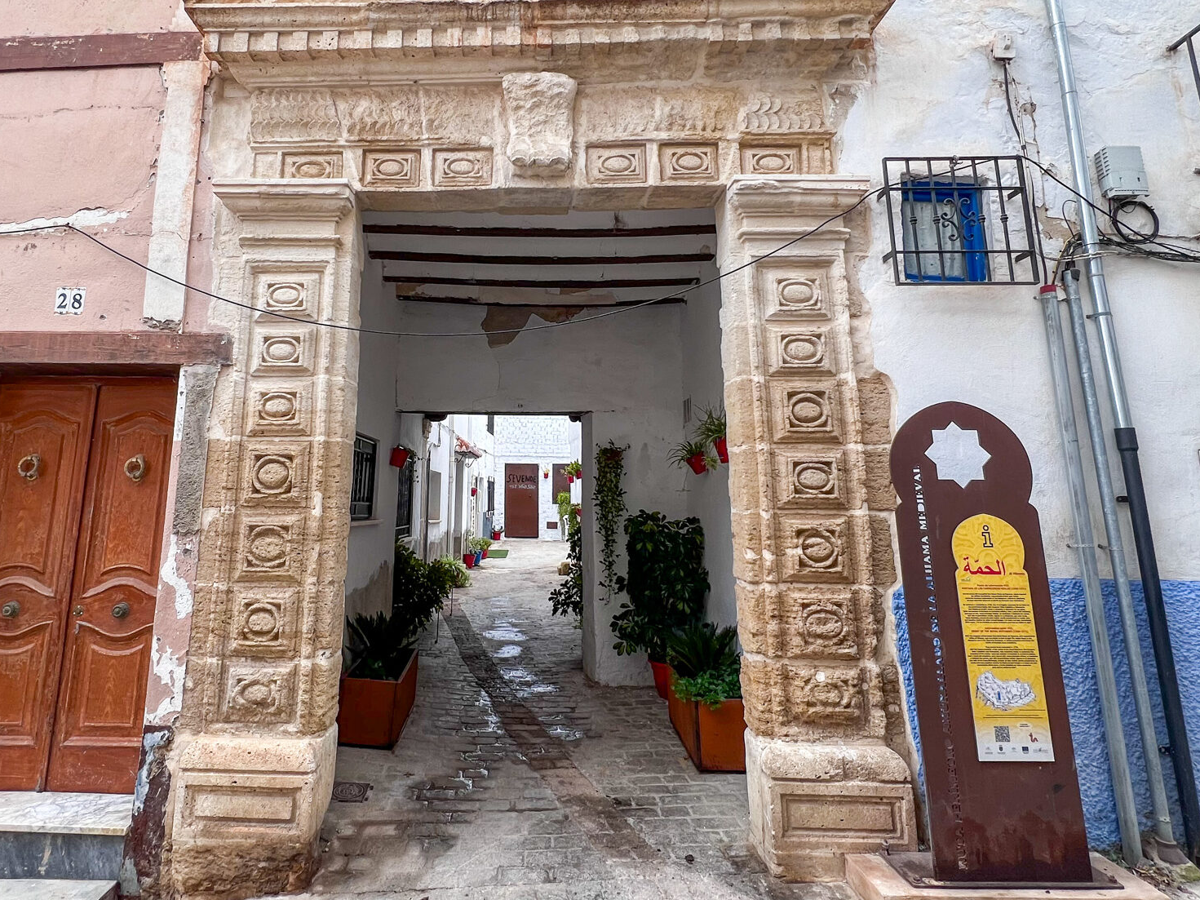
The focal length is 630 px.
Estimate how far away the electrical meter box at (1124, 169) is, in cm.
284.8
